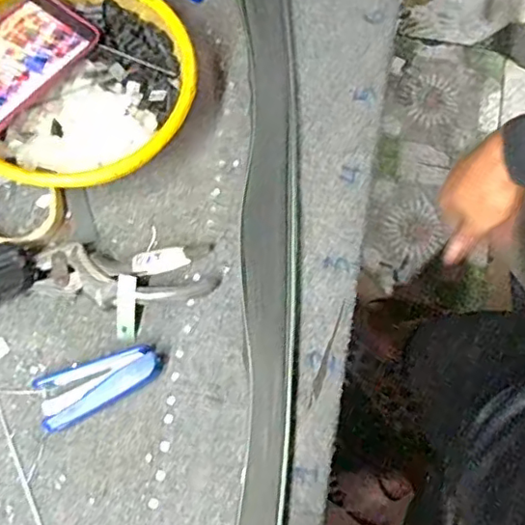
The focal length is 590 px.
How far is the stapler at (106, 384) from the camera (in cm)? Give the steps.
Opposite edges: (41, 406), (163, 365)
Physical size parallel to the image plane ≈ 11.9 cm
Size in pixels = sqrt((163 - 41)^2 + (406 - 365)^2) = 129 px
Distance from the camera = focal length * physical size / size in pixels = 590 * 11.9 / 129 = 54.4 cm
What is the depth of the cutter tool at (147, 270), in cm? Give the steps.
Opposite edges: (42, 278), (221, 279)
Physical size parallel to the image plane ≈ 17.2 cm
Size in pixels = sqrt((221 - 42)^2 + (279 - 278)^2) = 179 px
Distance from the camera = focal length * physical size / size in pixels = 590 * 17.2 / 179 = 56.7 cm
